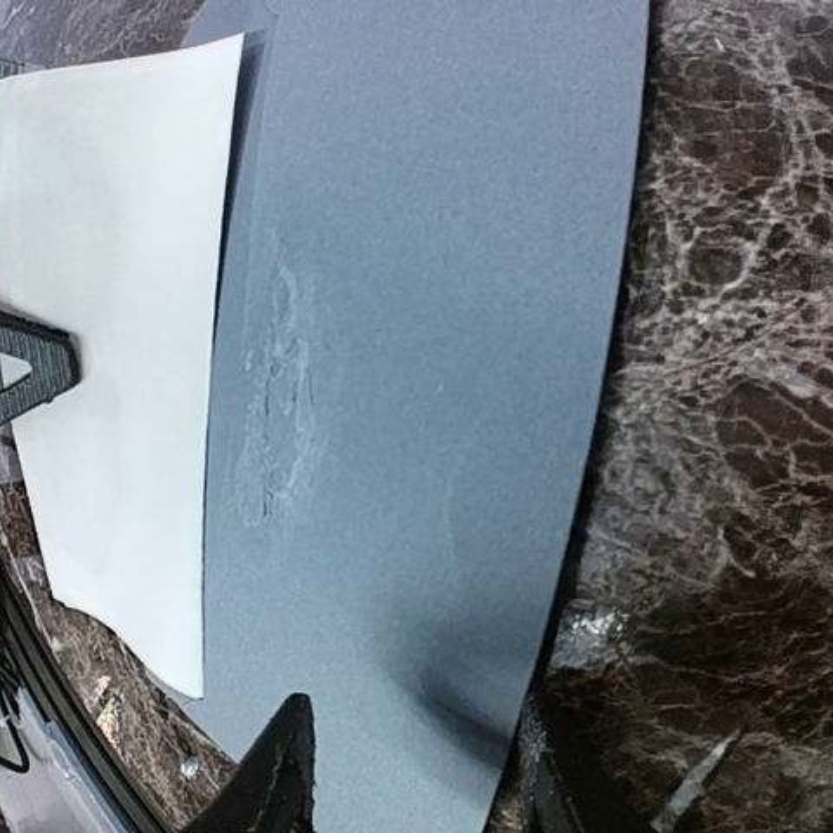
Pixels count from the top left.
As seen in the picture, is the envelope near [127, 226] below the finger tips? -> no
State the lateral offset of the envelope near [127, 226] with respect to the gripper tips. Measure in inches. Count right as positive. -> -3.2
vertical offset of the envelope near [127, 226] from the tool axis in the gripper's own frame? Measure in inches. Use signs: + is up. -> 2.8
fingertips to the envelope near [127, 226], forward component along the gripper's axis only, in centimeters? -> 9.5
